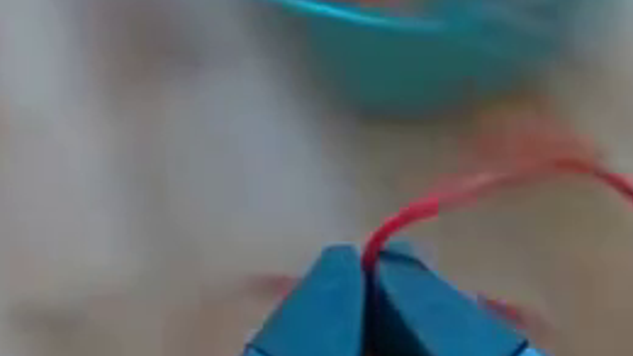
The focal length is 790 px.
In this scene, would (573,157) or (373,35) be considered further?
(573,157)

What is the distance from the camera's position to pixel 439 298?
87mm

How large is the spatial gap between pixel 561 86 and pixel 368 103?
54 millimetres

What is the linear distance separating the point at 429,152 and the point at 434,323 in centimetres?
13.6

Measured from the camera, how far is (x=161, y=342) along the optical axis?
0.200 m

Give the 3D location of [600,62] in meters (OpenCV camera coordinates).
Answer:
(0.078, -0.032, 0.220)

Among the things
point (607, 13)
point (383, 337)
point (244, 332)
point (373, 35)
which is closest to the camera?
point (383, 337)

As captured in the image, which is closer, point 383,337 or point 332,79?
point 383,337

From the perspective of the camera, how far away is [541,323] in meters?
0.192

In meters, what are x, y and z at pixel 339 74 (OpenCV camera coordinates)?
(0.006, -0.026, 0.197)

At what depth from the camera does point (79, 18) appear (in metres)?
0.246

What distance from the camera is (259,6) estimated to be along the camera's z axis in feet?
0.788

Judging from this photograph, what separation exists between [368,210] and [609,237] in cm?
6.0

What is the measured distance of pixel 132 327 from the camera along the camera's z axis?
0.663 feet

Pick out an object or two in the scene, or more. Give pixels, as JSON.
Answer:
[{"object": "red rubber band", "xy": [619, 184]}]

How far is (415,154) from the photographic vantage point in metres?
0.214

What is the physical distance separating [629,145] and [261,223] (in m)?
0.098

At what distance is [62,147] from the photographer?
0.227 m
